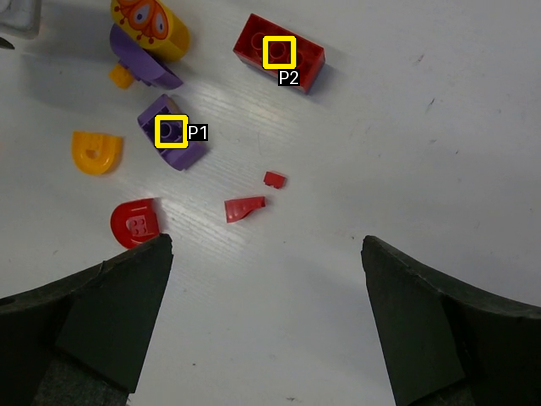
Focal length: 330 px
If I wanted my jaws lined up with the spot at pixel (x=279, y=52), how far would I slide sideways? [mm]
6 mm right

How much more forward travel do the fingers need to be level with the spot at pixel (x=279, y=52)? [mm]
about 174 mm

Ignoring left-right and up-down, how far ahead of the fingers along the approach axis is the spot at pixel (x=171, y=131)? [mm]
about 142 mm

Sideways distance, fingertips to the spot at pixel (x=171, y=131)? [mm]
85 mm left

